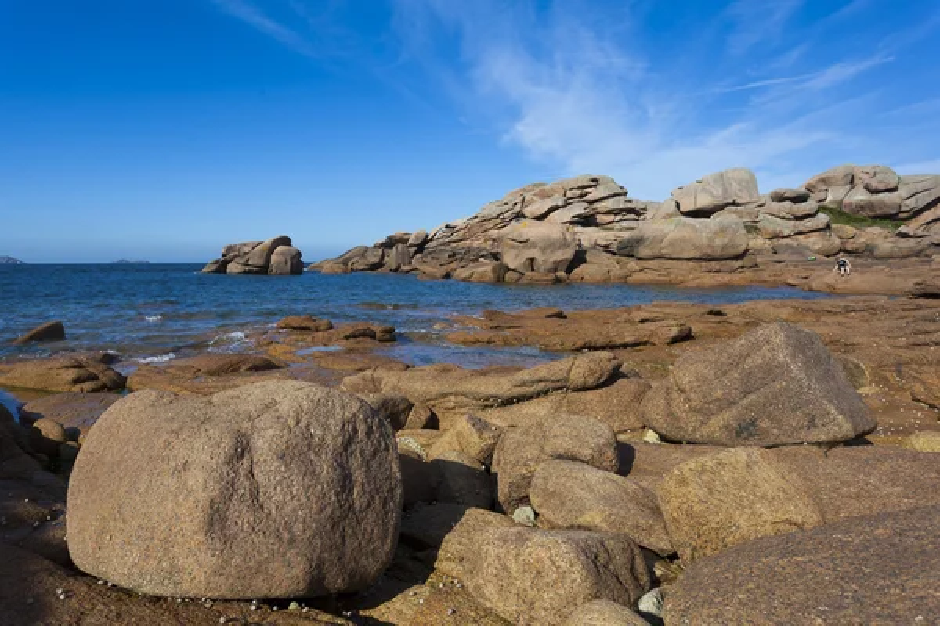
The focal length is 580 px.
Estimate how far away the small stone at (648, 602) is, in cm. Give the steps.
Edge pixels: (657, 587), (657, 616)
Real span ≈ 21.1 cm
Span in pixels = 616 - 587 = 29 px
Distance = focal length × real span / span in pixels = 580 × 21.1 / 29 = 422.0 cm
